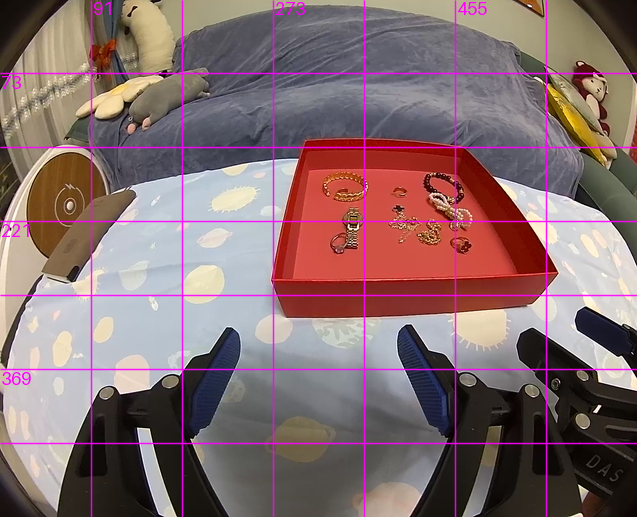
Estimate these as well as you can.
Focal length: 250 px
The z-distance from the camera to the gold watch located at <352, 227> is twenty-five centimetres.
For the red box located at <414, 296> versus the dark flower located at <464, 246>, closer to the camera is the red box.
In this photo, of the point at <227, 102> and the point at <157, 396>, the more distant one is the point at <227, 102>.
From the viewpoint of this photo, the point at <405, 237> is twenty-four centimetres away.
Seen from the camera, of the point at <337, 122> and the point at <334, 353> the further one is the point at <337, 122>.
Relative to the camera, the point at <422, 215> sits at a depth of twenty-six centimetres.
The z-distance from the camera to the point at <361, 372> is sixteen centimetres.
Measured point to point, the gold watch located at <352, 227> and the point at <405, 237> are six centimetres apart.
